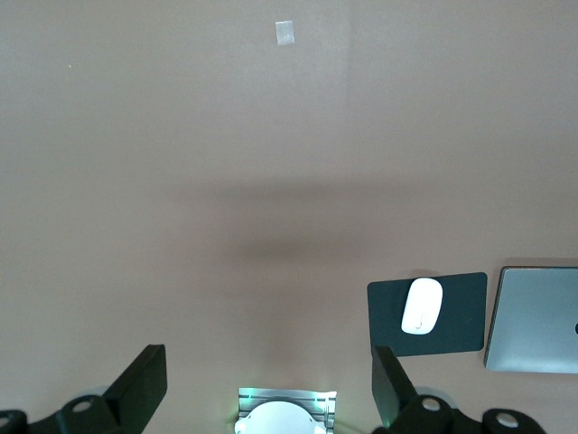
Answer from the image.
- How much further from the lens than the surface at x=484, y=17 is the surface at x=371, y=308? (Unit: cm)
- by 14.9 cm
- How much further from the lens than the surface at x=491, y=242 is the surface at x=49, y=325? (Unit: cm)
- by 9.9 cm
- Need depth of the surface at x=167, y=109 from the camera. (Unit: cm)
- Its depth is about 54.0 cm.
